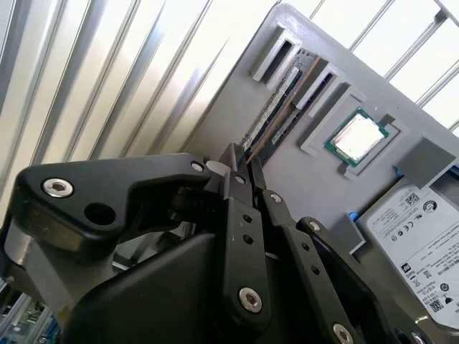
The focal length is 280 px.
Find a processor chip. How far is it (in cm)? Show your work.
Pixel: (356, 137)
Edges: (339, 156), (373, 121)
Span in the image = sqrt((373 - 339)^2 + (156 - 121)^2) = 49 px
Real span ≈ 3.6 cm
Distance = focal length * real span / span in the image = 280 * 3.6 / 49 = 20.6 cm
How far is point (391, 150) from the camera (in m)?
0.24
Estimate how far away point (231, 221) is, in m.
0.09
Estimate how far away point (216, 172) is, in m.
0.13
